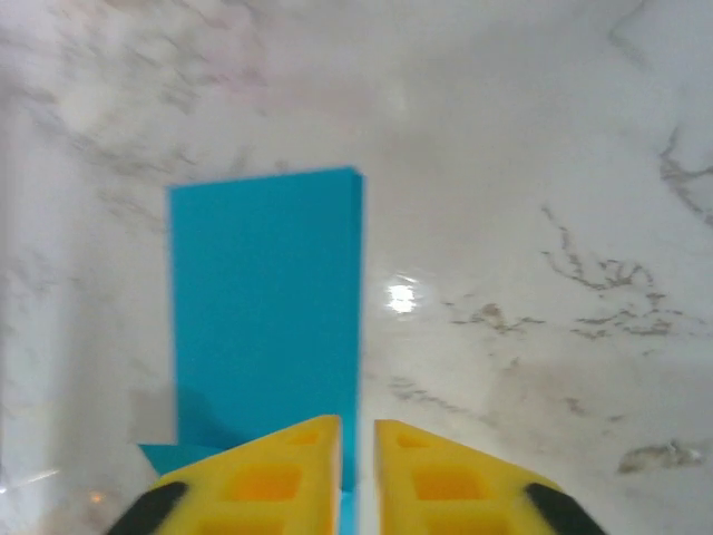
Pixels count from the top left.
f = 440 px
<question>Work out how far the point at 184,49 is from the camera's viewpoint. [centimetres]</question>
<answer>17.9 cm</answer>
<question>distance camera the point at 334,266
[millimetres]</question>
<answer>136 mm</answer>
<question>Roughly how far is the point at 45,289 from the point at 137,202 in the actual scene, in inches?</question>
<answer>5.3 in</answer>
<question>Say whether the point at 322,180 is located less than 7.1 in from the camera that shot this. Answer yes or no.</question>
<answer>yes</answer>
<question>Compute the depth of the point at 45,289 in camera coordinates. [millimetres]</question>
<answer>287 mm</answer>
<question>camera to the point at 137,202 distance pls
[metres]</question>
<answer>0.208 m</answer>
